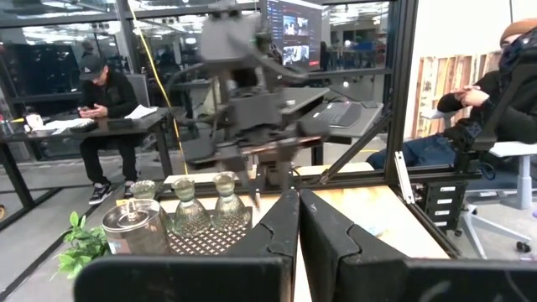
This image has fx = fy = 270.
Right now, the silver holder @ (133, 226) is 31.4 cm from the gripper tips.
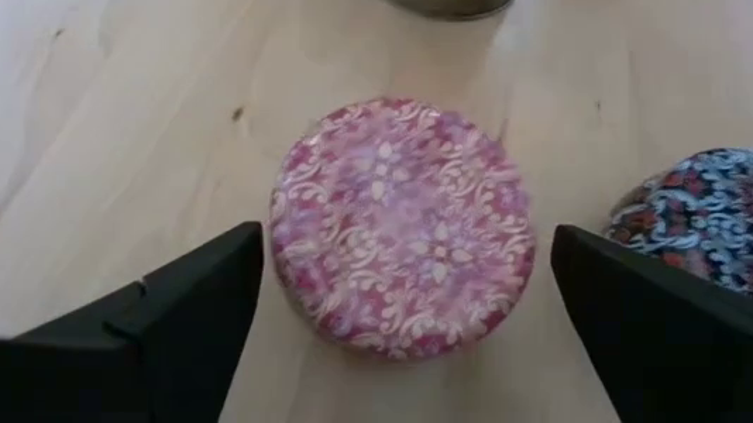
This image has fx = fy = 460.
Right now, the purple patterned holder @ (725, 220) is 7.6 cm from the gripper tips.
